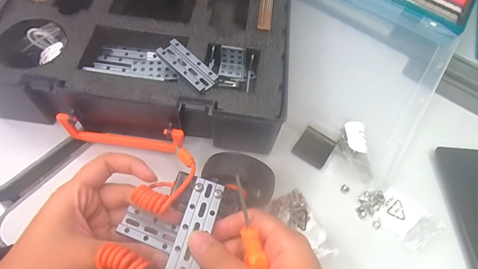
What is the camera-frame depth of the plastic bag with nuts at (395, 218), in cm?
31.5
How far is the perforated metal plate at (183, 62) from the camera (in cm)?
29.8
